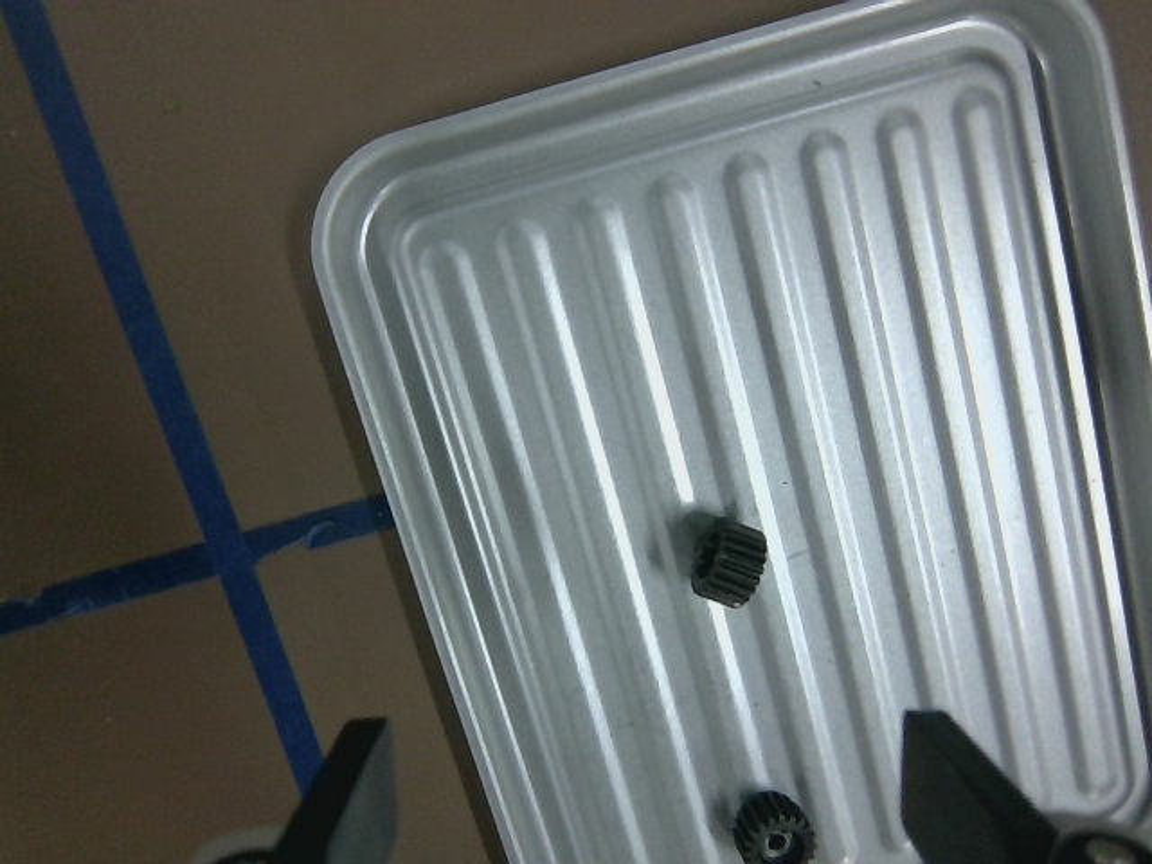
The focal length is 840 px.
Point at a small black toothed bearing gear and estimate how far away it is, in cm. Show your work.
Pixel: (774, 832)
Endpoints: (733, 828), (812, 828)
Size in pixels = 812 - 733 = 79 px
Physical size ≈ 2.2 cm
Distance = focal length × physical size / size in pixels = 840 × 2.2 / 79 = 23.4 cm
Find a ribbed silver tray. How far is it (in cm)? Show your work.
Pixel: (798, 278)
Endpoints: (705, 45), (786, 791)
Size in pixels = √((786 - 705)² + (791 - 45)²) = 750 px
Physical size ≈ 20.6 cm
Distance = focal length × physical size / size in pixels = 840 × 20.6 / 750 = 23.1 cm
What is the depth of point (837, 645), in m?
0.238
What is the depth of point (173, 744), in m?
0.236
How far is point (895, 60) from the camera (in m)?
0.211
